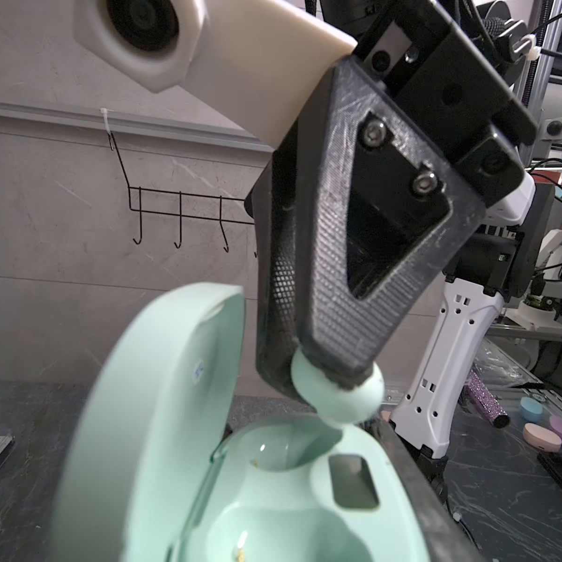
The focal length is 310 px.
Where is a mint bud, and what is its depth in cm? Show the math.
Position in the image: (337, 397)
Opposite edges: (293, 384), (382, 400)
Span in pixels = sqrt((382 - 293)^2 + (400 - 384)^2) = 90 px
True span ≈ 1.9 cm
Distance from the camera = focal length * true span / span in pixels = 310 * 1.9 / 90 = 6.5 cm
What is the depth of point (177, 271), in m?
0.637
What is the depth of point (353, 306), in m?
0.068
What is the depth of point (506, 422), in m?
0.644
